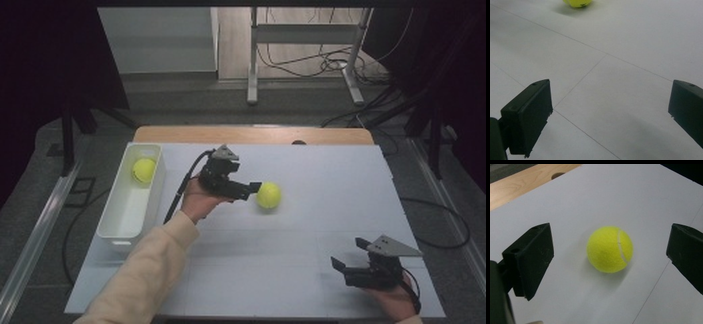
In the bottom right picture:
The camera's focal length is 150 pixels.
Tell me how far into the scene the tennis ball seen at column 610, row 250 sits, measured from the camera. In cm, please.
It's about 17.9cm away.
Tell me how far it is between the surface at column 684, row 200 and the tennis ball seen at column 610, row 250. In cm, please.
28.6cm
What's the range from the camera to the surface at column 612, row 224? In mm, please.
That's 277mm.
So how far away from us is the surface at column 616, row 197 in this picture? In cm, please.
About 32.3cm.
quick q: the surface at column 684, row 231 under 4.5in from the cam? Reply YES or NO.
YES
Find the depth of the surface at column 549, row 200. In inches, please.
11.7in or so.
